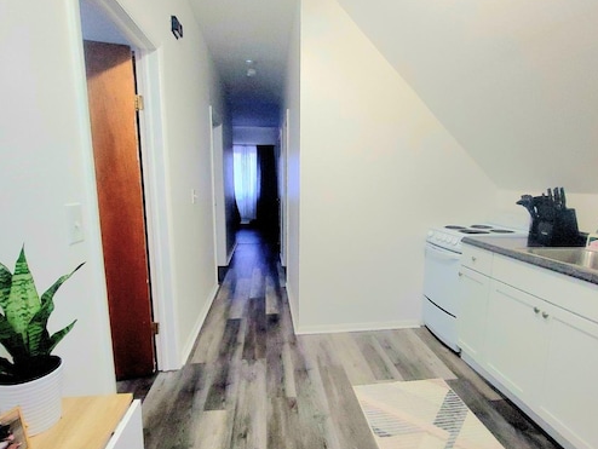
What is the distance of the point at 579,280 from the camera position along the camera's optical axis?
1.45 m

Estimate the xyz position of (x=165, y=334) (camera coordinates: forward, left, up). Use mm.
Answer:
(2124, 894, -744)

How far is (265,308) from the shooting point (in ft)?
10.9

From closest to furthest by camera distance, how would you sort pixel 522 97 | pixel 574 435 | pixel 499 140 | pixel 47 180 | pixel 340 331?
pixel 47 180, pixel 574 435, pixel 522 97, pixel 499 140, pixel 340 331

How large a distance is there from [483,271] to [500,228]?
81 centimetres

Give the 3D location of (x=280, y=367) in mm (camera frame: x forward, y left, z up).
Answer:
(2226, 130, -1014)

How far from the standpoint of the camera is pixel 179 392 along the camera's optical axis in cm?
195

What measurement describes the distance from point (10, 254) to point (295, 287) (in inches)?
92.1

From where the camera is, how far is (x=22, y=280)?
2.35ft

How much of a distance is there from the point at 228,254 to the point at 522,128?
424 centimetres

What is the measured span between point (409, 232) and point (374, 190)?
493 millimetres

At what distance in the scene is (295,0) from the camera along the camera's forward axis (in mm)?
2642

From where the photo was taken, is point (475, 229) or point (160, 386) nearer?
point (160, 386)

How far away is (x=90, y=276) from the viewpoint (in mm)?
1172

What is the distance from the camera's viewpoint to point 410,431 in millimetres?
1637

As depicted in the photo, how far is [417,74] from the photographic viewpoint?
2413 mm

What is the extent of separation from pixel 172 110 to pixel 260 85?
9.65 ft

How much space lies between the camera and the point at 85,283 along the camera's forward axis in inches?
45.1

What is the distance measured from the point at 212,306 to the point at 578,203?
3.20 meters

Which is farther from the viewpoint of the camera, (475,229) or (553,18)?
(475,229)

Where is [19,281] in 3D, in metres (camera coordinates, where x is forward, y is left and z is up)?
(0.71, 0.62, -0.13)

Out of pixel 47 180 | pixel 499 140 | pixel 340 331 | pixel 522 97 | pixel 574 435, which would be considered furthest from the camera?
pixel 340 331

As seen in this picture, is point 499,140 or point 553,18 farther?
point 499,140
